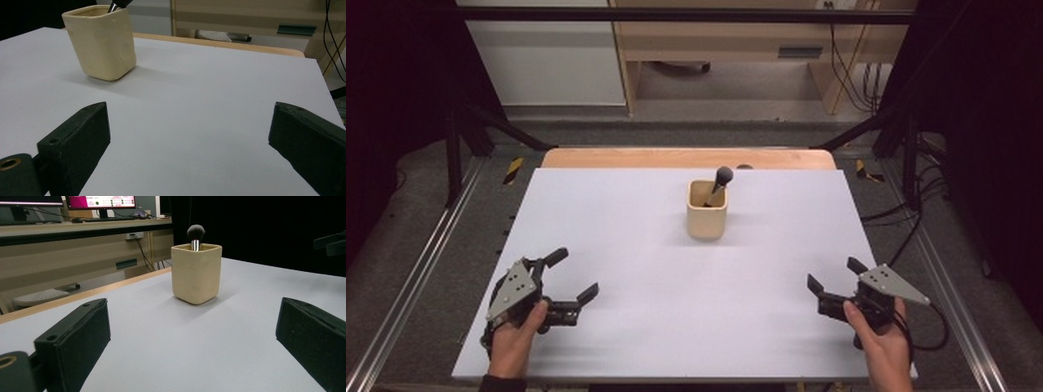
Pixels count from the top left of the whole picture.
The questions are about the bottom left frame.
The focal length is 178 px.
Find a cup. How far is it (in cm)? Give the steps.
Position in the image: (196, 272)
Edge pixels: (196, 251), (196, 304)
Apparent span = 304 − 251 = 53 px
Real span ≈ 10.2 cm
Distance = focal length × real span / apparent span = 178 × 10.2 / 53 = 34.3 cm
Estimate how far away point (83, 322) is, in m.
0.07
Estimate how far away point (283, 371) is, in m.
0.20
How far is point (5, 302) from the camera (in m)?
1.12
